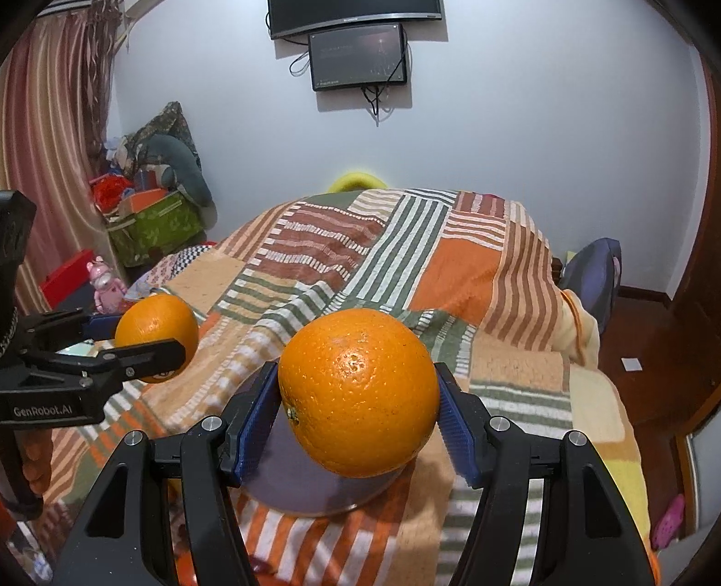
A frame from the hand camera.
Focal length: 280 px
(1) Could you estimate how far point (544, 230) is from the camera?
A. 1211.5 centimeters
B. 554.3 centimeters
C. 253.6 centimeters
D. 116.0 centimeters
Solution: D.
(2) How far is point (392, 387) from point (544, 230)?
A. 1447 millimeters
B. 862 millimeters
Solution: A.
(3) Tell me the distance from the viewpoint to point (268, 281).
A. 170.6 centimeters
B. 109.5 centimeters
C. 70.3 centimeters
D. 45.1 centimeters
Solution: D.
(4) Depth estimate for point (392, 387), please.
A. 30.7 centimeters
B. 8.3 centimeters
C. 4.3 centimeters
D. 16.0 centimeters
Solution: B.
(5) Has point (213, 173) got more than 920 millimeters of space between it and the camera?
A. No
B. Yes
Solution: B.
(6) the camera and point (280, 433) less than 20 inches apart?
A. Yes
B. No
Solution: A.
